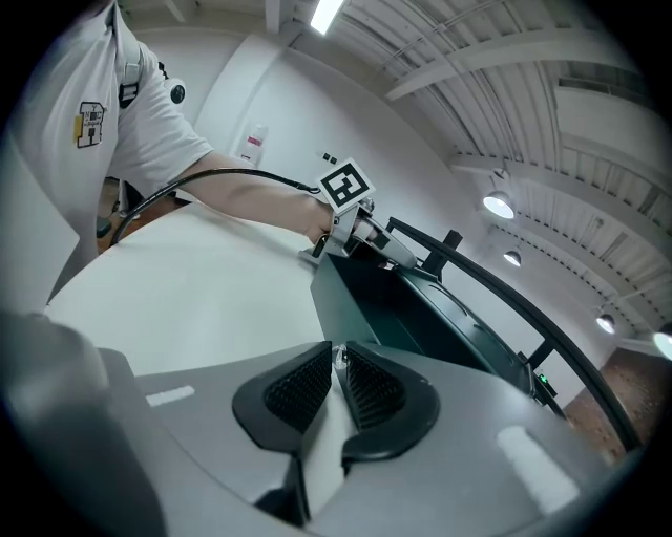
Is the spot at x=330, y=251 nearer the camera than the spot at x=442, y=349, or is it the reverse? The spot at x=442, y=349
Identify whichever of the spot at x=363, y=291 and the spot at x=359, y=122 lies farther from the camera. The spot at x=359, y=122
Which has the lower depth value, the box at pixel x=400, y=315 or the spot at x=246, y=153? The box at pixel x=400, y=315
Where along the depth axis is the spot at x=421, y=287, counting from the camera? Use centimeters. 24.0 cm
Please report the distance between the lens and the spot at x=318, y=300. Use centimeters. 18.6 cm
